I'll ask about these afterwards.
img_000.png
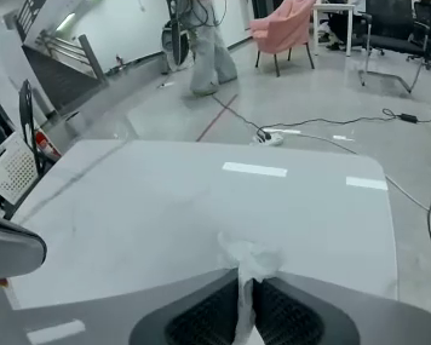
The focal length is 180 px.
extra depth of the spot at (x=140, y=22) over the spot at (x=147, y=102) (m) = 1.519
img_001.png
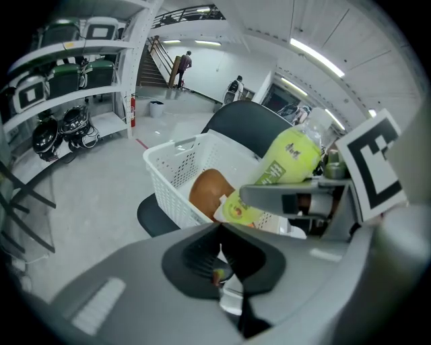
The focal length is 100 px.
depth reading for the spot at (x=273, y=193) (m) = 0.100
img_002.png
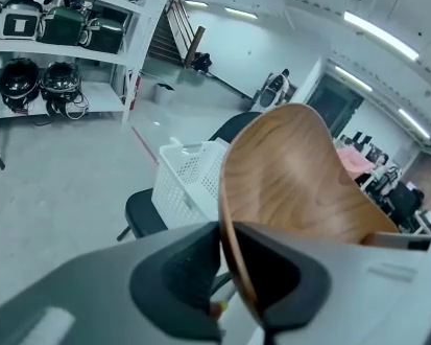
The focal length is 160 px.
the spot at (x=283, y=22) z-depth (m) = 2.876
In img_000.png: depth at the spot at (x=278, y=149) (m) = 0.316
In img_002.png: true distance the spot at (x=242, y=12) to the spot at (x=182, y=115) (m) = 3.876
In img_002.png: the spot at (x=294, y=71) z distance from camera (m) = 3.235
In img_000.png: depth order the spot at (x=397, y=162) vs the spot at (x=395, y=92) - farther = spot at (x=395, y=92)
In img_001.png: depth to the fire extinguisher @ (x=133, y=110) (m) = 0.966
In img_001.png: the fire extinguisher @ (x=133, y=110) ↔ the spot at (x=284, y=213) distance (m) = 1.710
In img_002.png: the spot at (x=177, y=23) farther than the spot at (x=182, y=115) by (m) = 1.368
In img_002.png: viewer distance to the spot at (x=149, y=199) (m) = 0.517
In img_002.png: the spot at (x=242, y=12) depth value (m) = 2.977
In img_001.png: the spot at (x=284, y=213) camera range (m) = 0.090
